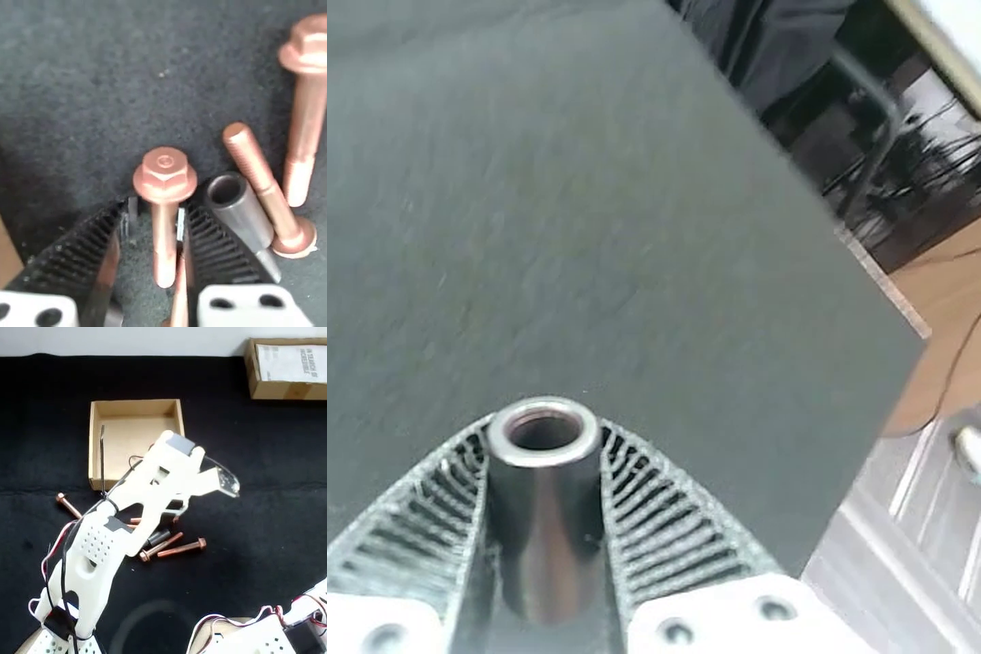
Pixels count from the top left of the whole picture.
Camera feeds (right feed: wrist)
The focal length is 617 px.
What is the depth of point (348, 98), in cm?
26.0
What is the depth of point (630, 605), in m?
0.08
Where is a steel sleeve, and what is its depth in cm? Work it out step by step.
Location: (543, 518)
Endpoints: (541, 397), (550, 624)
Size in pixels = sqrt((550 - 541)^2 + (624 - 397)^2) = 227 px
Physical size: about 4.3 cm
Depth = focal length * physical size / size in pixels = 617 * 4.3 / 227 = 11.7 cm
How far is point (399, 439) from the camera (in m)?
0.21
